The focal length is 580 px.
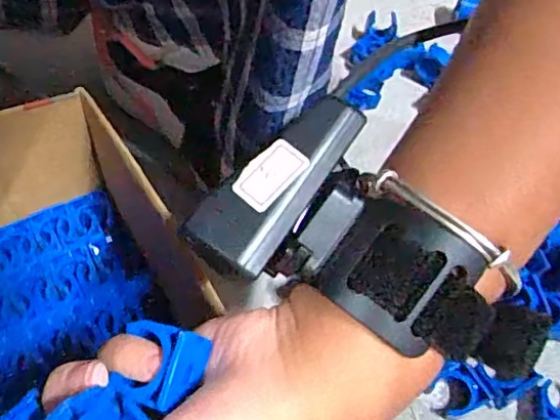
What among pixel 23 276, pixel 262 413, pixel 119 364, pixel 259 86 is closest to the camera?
pixel 262 413

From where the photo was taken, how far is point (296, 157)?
194 millimetres

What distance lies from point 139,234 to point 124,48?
116 mm

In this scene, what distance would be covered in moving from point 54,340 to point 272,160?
0.630 feet

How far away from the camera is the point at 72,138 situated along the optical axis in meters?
0.32

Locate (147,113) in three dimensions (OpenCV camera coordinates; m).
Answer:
(-0.089, -0.064, 0.381)

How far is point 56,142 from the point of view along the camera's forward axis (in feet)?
1.04

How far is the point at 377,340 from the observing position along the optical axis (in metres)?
0.17

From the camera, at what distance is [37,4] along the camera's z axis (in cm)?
32.7

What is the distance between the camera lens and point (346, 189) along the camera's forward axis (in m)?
0.19

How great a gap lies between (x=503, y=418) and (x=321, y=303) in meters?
0.21

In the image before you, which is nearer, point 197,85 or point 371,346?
point 371,346

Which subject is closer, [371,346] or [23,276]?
[371,346]

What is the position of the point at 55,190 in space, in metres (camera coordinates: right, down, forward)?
(-0.140, -0.013, 0.347)

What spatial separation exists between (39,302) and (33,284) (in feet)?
0.04

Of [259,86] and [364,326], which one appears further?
[259,86]

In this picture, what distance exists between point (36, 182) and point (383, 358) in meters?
0.25

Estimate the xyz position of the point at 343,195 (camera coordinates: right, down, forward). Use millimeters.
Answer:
(19, -5, 192)

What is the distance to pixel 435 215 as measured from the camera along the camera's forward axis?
0.570ft

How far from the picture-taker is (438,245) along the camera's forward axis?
16.9 cm

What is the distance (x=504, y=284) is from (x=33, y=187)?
26.9cm

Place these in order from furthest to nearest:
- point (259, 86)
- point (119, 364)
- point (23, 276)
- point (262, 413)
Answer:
point (23, 276) > point (259, 86) > point (119, 364) > point (262, 413)

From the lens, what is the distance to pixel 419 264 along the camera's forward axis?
0.17 m
